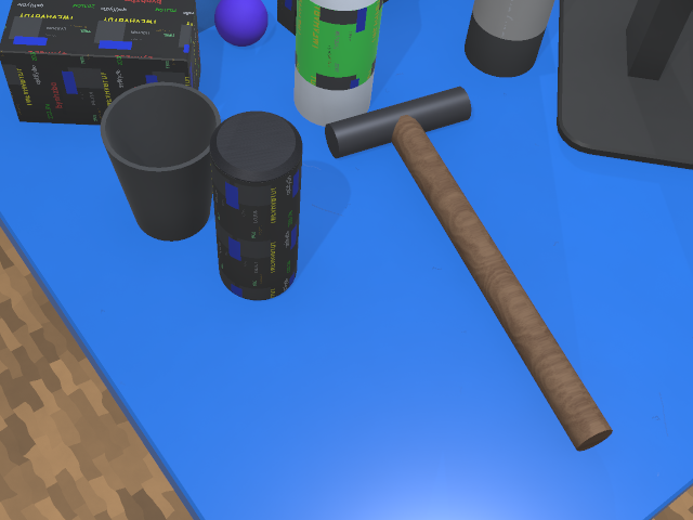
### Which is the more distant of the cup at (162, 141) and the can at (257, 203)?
the cup

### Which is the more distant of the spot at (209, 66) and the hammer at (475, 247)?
the spot at (209, 66)

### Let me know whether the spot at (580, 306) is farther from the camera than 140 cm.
no

